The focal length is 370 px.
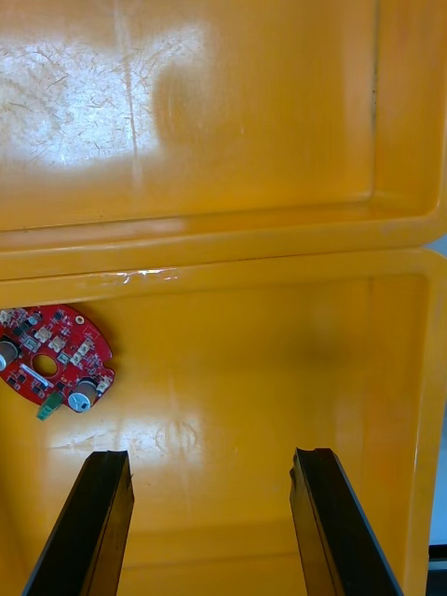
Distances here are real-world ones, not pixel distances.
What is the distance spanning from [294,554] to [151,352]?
0.760 feet

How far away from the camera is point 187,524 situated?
314 mm

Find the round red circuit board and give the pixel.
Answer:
(55, 358)

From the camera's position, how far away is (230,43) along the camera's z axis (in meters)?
0.216

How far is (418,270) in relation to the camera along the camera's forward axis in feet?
0.620

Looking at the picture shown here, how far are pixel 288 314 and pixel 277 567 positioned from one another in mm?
238

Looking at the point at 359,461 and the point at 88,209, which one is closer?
the point at 88,209

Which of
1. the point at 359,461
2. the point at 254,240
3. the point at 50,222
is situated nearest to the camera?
the point at 254,240

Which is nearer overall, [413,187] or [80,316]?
[413,187]

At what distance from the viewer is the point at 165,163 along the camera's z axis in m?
0.234

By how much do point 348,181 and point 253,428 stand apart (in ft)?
0.644

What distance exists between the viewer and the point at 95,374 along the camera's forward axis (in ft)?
0.849

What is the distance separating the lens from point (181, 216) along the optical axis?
24.2 cm

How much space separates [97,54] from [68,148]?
5.7 cm

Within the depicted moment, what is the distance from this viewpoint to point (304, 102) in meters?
0.226

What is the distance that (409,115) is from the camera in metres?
0.196

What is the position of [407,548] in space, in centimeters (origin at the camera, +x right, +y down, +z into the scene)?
(12.9, 17.4, 24.2)

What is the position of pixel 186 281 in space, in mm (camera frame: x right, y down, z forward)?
(-14, -4, 188)
